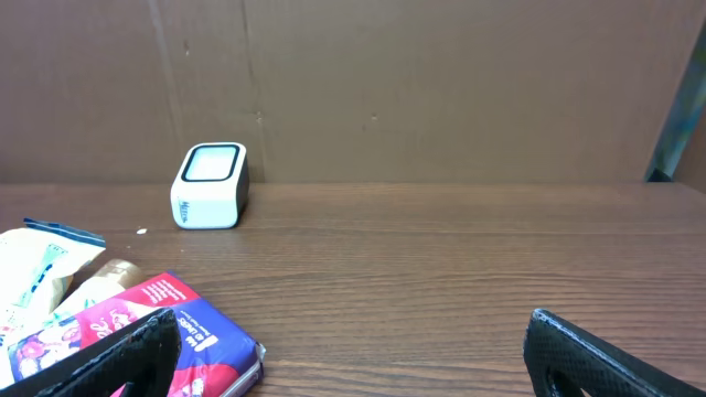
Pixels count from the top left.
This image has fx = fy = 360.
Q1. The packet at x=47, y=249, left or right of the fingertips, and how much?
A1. 304 mm left

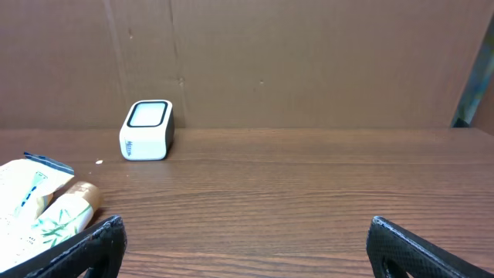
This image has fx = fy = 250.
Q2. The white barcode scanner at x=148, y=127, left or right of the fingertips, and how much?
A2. 192 mm left

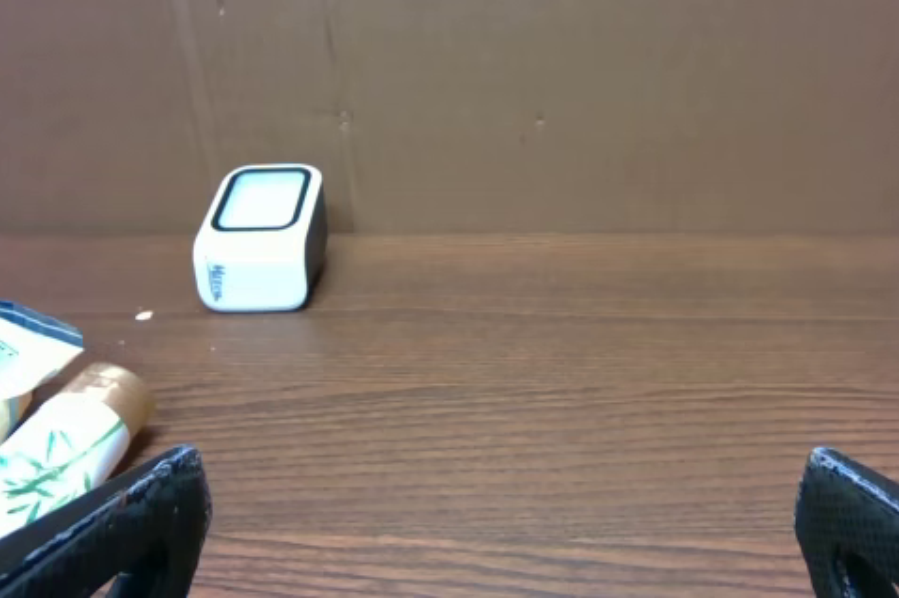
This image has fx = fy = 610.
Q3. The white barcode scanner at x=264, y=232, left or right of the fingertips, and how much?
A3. 192 mm left

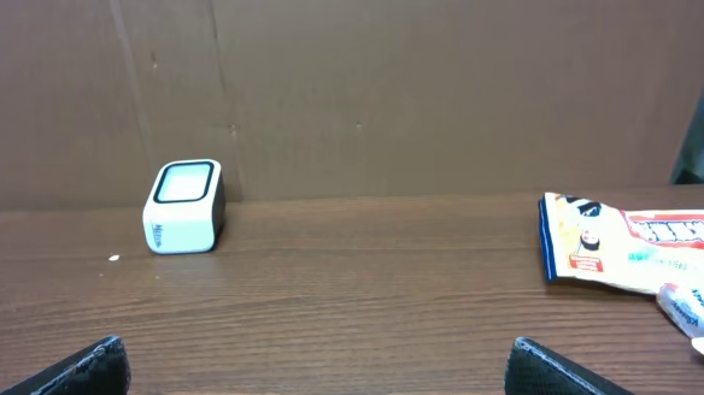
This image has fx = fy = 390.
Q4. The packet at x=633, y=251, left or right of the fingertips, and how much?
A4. 307 mm right

